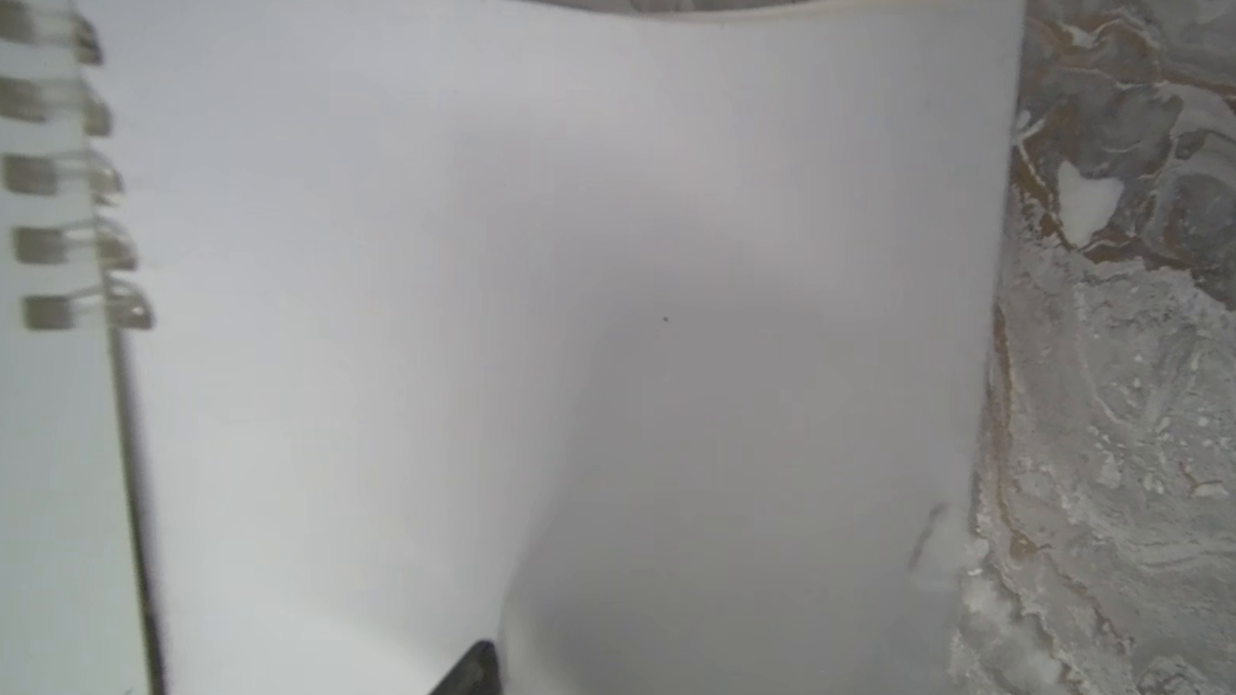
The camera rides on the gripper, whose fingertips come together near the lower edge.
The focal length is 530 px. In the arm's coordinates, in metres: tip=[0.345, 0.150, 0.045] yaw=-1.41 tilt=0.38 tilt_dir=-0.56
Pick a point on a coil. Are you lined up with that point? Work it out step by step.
Coil: pixel (60, 176)
Spot straight below the gripper: (654, 581)
Error right in the image ≈ -0.096 m
Error up in the image ≈ 0.080 m
Image right, in the arm's axes = (cos(yaw), sin(yaw)) = (cos(-1.41), sin(-1.41)) = (0.160, -0.987)
Image up, in the arm's axes = (-sin(yaw), cos(yaw)) = (0.987, 0.160)
Move = error right × image right + error up × image up = -0.096 × (0.160, -0.987) + 0.080 × (0.987, 0.160) = (0.064, 0.108) m
Goal = tip + move = (0.345, 0.150) + (0.064, 0.108) = (0.409, 0.258) m
Length of the move = √(0.064² + 0.108²) = 0.126 m
Lined up (within 0.02 m)? 0.126 ≥ 0.02, so no
